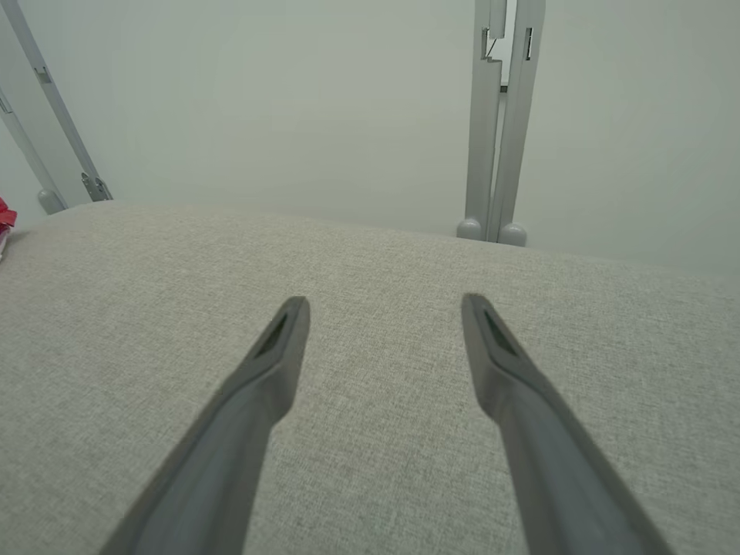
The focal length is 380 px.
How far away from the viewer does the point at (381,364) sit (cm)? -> 20.9 centimeters
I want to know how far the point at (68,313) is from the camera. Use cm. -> 27.5 centimeters
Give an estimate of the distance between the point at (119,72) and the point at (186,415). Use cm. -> 85.0 centimeters
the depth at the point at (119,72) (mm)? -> 754 millimeters
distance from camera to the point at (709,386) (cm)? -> 18.3 centimeters
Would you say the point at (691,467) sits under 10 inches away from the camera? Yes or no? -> yes
